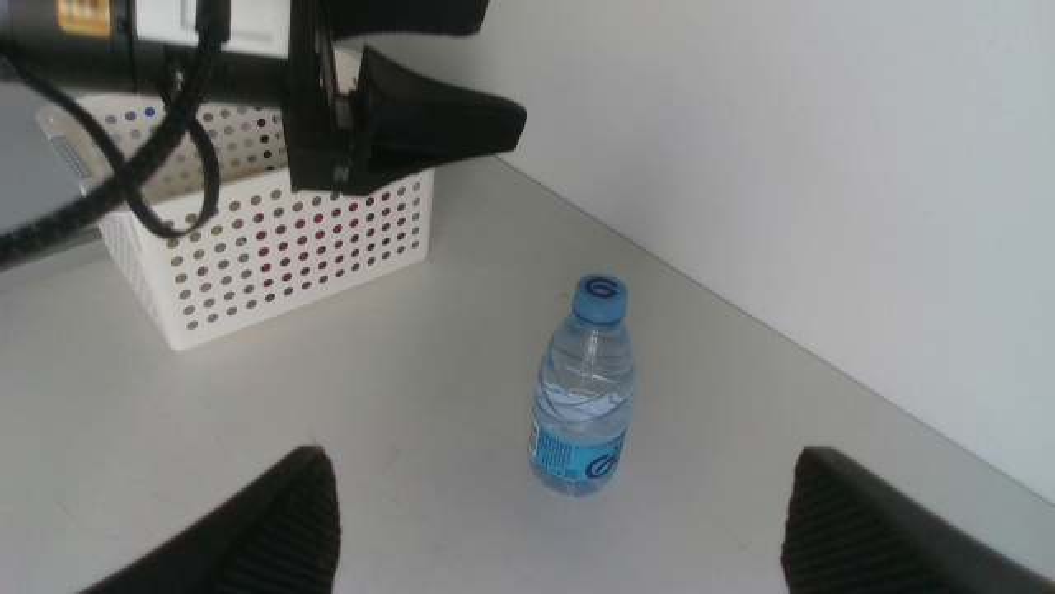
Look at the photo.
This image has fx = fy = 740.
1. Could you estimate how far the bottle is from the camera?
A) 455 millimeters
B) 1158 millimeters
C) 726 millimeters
A) 455 millimeters
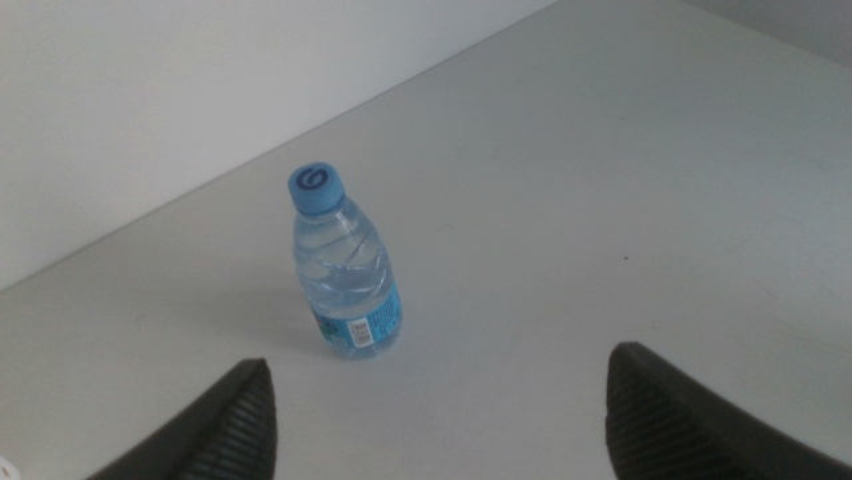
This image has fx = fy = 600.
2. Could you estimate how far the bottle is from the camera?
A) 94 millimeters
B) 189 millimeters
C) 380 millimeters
C) 380 millimeters
